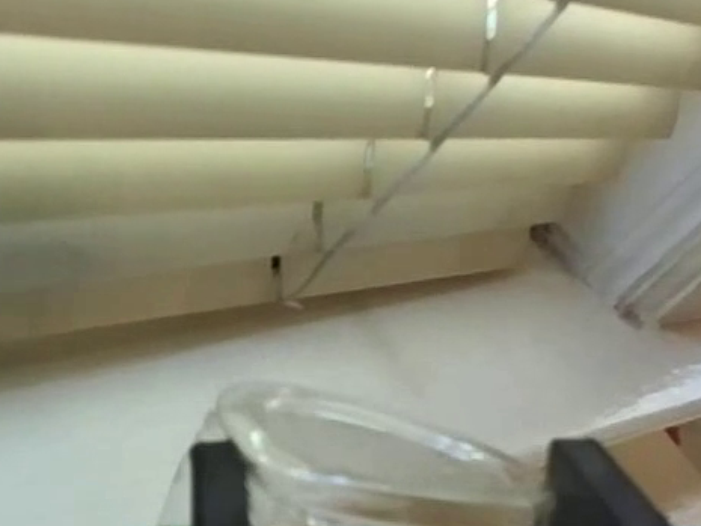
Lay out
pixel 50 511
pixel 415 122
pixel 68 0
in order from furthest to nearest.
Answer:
pixel 415 122, pixel 50 511, pixel 68 0

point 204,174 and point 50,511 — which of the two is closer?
point 50,511

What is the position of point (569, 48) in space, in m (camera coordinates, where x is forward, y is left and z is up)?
(0.271, -0.049, 0.049)

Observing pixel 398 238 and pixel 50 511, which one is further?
pixel 398 238

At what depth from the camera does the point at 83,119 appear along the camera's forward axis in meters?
0.189

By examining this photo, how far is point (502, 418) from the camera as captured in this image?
30.9cm

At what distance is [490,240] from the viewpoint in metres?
0.348

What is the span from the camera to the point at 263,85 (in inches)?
8.39

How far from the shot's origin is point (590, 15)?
10.69 inches

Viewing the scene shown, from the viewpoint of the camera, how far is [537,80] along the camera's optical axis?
0.277 meters

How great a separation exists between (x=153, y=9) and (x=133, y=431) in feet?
0.303

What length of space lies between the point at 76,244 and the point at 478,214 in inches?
5.60

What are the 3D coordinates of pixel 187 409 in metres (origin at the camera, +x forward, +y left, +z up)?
(0.242, 0.036, -0.033)

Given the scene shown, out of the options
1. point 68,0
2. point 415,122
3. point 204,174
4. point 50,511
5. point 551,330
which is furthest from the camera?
point 551,330

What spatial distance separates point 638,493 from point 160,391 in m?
0.121

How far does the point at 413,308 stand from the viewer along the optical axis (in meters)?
0.324

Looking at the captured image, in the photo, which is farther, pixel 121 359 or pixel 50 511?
pixel 121 359

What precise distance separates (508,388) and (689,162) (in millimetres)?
103

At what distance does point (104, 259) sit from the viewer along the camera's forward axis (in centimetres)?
22.1

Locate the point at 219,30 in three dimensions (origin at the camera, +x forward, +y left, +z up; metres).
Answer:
(0.191, 0.023, 0.039)

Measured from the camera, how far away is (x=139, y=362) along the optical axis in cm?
24.4

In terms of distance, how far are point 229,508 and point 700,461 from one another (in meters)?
0.874

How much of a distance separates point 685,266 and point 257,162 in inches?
8.13
